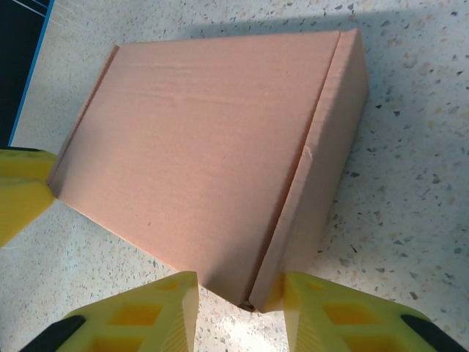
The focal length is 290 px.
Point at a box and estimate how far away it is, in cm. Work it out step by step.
Position in the image: (206, 149)
Endpoints: (159, 258), (275, 34)
Apparent size = sqrt((275 - 159)**2 + (258 - 34)**2) = 252 px
Physical size ~ 10.0 cm
Depth = focal length * physical size / apparent size = 290 * 10.0 / 252 = 11.5 cm
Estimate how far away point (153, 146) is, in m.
0.13
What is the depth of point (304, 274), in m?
0.09
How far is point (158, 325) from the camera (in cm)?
6.1
